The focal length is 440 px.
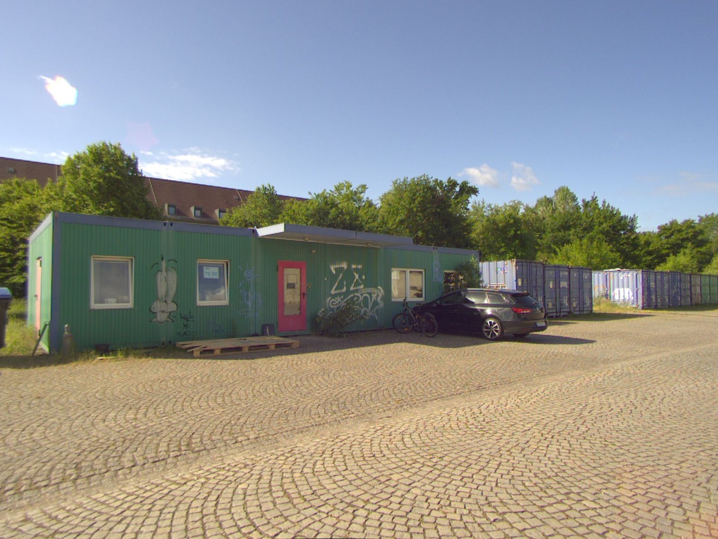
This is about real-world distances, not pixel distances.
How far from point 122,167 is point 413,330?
2835 centimetres

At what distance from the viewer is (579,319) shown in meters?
18.7

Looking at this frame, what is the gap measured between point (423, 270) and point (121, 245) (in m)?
10.9

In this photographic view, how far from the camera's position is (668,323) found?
18.1 meters

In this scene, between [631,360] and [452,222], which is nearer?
[631,360]

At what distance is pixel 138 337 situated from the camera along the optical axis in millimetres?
10146

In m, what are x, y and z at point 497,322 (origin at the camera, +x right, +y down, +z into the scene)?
(3.90, 1.43, 12.69)

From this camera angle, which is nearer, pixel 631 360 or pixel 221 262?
pixel 631 360

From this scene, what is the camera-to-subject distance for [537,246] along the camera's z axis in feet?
240

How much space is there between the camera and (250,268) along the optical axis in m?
12.3

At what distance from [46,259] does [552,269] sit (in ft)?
70.8

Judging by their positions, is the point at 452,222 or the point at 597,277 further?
the point at 452,222

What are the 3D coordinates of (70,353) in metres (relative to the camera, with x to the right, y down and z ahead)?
(-5.87, 1.64, 8.66)

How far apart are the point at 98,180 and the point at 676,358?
34003 mm

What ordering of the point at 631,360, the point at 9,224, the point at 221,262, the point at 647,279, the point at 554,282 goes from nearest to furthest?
the point at 631,360 < the point at 221,262 < the point at 554,282 < the point at 647,279 < the point at 9,224

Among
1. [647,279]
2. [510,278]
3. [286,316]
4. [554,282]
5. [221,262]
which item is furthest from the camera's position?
[647,279]

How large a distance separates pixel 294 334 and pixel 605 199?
75271 mm

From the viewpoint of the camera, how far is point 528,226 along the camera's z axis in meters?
63.4

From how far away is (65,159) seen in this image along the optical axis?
31603 millimetres

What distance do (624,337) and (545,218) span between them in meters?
58.1

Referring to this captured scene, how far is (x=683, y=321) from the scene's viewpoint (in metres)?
18.6

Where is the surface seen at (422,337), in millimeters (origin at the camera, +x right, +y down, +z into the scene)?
(1693, 1755, 12027)

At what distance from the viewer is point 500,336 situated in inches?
499
